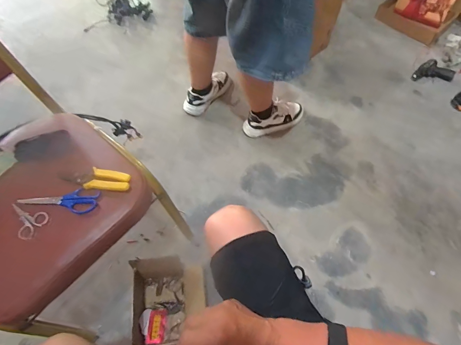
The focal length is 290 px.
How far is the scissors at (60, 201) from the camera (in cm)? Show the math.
Edges: (17, 199), (89, 212)
True span parallel to the image plane ≈ 15.0 cm
Span in the image = √((89 − 17)² + (212 − 199)²) = 73 px
Depth = focal length × true span / span in the image = 290 × 15.0 / 73 = 59.6 cm
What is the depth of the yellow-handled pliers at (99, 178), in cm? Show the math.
Edges: (59, 175), (130, 180)
True span parallel to the image plane ≈ 15.0 cm
Span in the image = √((130 − 59)² + (180 − 175)²) = 71 px
Depth = focal length × true span / span in the image = 290 × 15.0 / 71 = 61.3 cm
